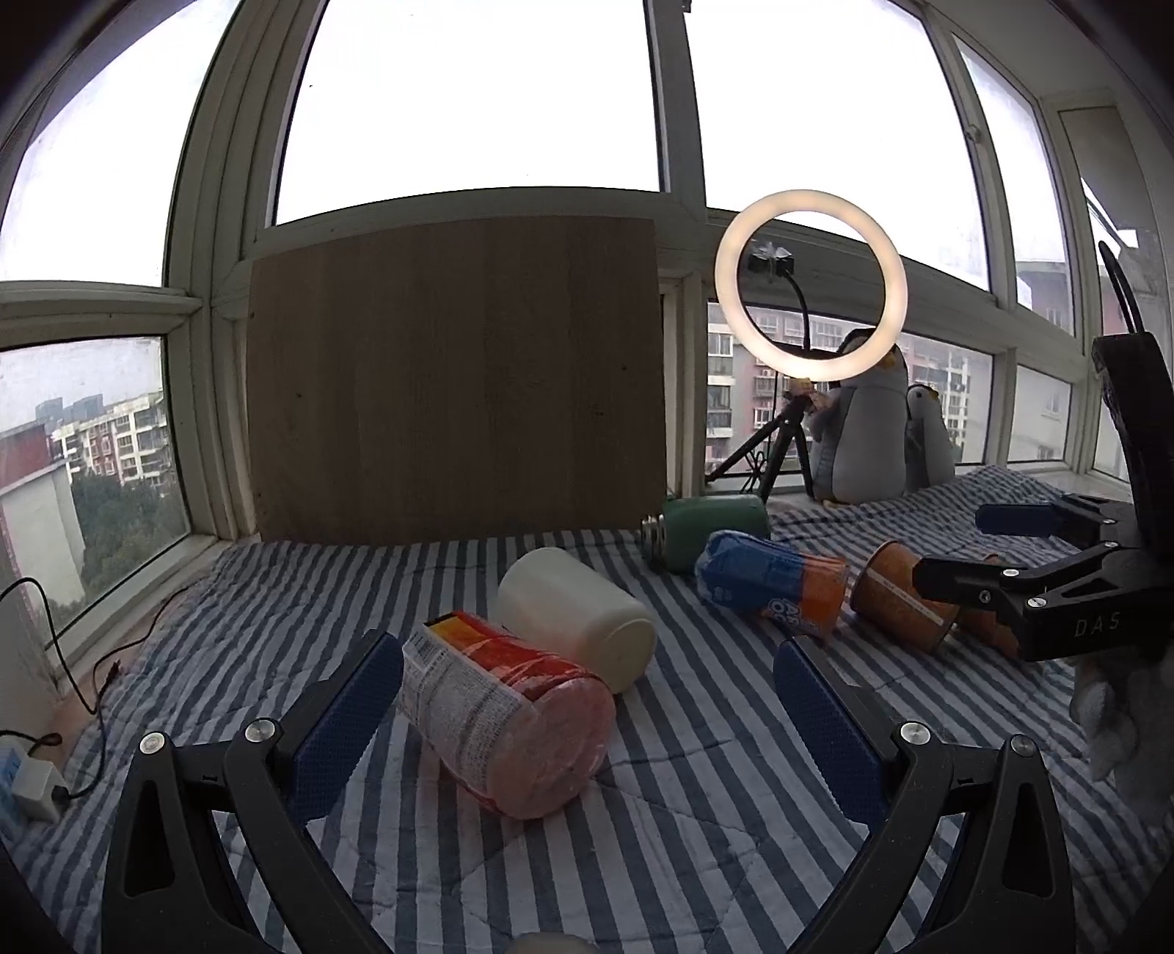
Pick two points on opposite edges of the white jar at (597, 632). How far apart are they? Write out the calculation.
True span ≈ 11.5 cm
Opposite edges: (507, 571), (646, 665)
Span in the image = √((646 - 507)² + (665 - 571)²) = 168 px
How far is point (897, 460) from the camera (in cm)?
60.8
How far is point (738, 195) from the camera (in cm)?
56.7
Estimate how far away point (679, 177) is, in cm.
51.8
